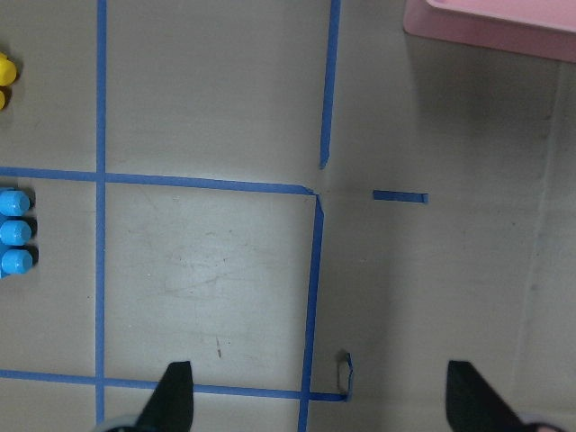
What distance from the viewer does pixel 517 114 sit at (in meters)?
0.438

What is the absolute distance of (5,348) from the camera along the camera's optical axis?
48.1 centimetres

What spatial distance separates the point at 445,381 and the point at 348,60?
1.227 ft

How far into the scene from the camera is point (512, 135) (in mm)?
441

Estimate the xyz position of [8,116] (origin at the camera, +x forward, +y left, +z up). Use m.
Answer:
(0.445, 0.302, 0.108)

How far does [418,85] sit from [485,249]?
0.634 ft

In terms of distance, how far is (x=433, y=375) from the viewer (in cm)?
48.1

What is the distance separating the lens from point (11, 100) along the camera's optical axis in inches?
17.42

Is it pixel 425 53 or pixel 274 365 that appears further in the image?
pixel 274 365

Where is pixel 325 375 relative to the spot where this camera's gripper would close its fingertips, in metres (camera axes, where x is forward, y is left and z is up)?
(0.322, -0.028, -0.125)

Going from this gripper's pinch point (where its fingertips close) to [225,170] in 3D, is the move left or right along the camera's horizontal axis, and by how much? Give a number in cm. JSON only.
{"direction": "left", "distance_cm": 8.2}

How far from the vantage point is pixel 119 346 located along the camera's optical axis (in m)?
0.479

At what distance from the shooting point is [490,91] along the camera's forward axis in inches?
17.13

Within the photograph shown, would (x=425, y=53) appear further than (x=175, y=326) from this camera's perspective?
No

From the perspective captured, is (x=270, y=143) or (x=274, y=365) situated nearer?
(x=270, y=143)

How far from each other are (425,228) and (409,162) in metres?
0.074

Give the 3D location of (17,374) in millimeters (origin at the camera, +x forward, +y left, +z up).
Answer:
(486, 319, -184)

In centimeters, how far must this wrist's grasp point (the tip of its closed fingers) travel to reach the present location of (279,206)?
30.3

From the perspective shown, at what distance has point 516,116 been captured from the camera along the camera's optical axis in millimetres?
439

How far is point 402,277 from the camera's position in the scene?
0.464 meters

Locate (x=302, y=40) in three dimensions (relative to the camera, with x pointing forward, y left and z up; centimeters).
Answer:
(43.0, -1.3, 18.2)

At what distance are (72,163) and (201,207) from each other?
14.6 centimetres

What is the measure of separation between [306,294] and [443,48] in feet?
0.979

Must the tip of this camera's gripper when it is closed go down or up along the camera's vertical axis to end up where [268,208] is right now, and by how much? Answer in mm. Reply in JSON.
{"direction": "up", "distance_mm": 68}

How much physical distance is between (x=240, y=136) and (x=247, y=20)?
117mm
